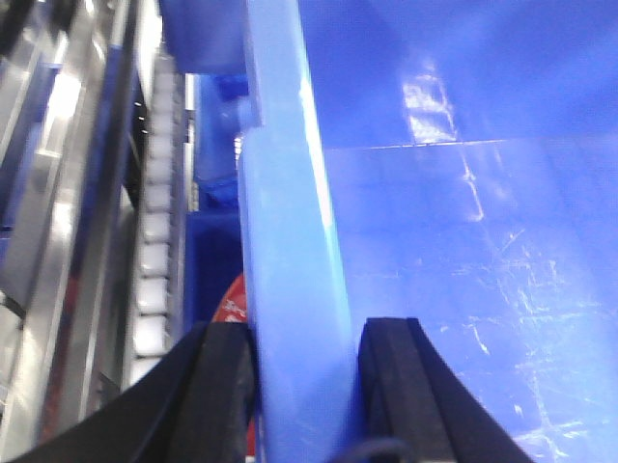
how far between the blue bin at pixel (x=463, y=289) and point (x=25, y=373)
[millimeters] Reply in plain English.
From the blue bin at pixel (x=463, y=289) to point (x=25, y=373) it is 311 millimeters.
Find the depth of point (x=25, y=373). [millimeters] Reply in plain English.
The depth of point (x=25, y=373) is 349 millimeters.
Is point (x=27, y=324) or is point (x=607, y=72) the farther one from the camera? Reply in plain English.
Checking point (x=27, y=324) against point (x=607, y=72), the farther from the camera turns out to be point (x=27, y=324).
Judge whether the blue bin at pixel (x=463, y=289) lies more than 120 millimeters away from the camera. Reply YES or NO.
YES
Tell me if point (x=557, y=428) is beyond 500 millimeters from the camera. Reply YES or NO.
NO
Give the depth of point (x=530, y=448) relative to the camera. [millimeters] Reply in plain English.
The distance from the camera to point (x=530, y=448) is 255 millimeters.
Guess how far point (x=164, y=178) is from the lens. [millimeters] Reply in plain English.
Point (x=164, y=178) sits 527 millimeters from the camera.
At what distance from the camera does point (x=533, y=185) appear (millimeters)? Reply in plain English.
The z-distance from the camera to point (x=533, y=185) is 330 millimeters.
